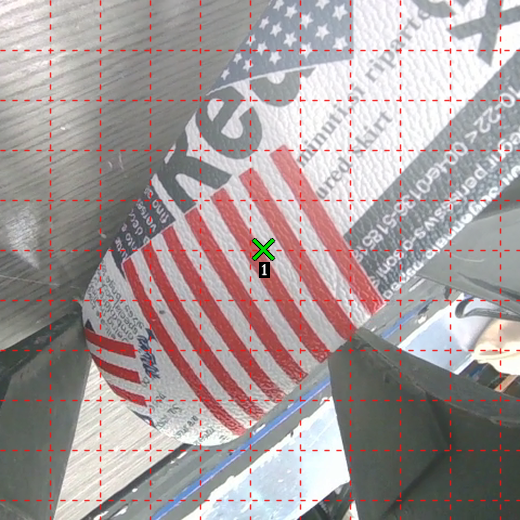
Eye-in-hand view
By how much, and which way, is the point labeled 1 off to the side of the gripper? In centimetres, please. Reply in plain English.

Measured left/right from the fingertips, the point labeled 1 sits 1.2 centimetres right.

